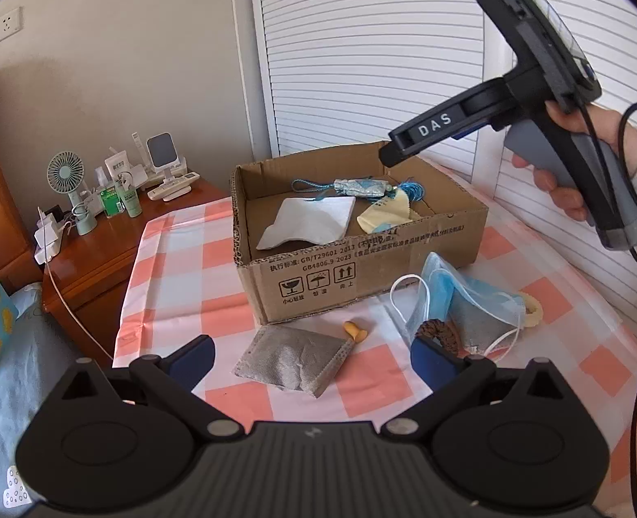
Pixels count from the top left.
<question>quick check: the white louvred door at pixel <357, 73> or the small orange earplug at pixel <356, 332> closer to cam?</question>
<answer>small orange earplug</answer>
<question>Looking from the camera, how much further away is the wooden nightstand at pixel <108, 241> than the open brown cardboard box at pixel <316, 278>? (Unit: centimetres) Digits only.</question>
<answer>28.0</answer>
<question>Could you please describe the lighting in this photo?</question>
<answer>Bright, even indoor lighting</answer>
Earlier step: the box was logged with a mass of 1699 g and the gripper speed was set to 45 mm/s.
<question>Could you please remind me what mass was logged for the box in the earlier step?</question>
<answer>1699 g</answer>
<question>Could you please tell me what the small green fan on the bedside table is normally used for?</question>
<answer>Blowing air to cool someone</answer>
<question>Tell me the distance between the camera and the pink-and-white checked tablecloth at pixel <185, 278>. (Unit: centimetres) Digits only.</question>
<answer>34.7</answer>
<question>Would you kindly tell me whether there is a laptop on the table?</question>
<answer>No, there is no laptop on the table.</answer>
